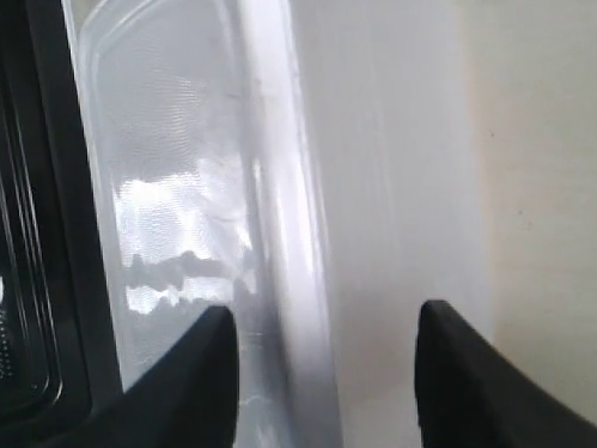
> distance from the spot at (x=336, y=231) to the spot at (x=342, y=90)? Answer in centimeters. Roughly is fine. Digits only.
5
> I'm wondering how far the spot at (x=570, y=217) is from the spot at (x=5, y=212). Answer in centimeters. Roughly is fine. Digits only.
36
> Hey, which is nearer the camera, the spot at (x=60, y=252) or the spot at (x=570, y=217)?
spot at (x=570, y=217)
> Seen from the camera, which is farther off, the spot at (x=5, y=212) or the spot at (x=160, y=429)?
spot at (x=5, y=212)
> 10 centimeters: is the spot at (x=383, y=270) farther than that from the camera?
Yep.
